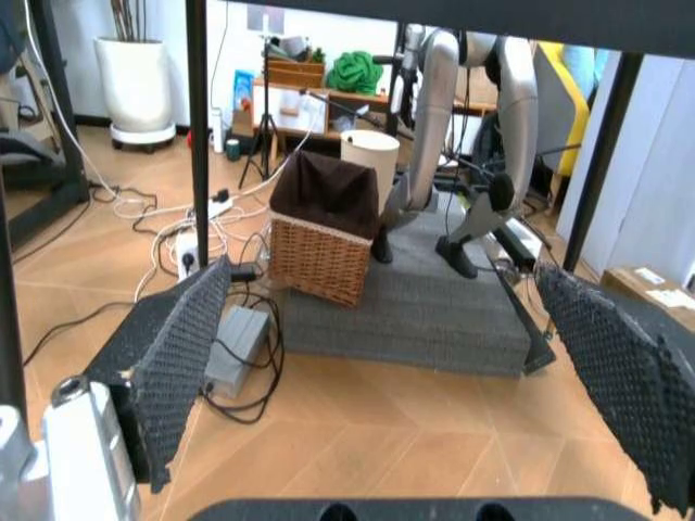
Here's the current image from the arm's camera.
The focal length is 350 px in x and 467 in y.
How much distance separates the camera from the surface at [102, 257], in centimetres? About 136.6 cm
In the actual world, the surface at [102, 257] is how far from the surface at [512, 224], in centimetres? About 184.5 cm
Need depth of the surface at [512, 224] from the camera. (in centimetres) About 177.1 cm
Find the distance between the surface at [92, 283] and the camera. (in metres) About 1.249 m
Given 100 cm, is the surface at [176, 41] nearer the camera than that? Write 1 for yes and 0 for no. 0
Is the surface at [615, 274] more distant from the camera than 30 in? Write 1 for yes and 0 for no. 1
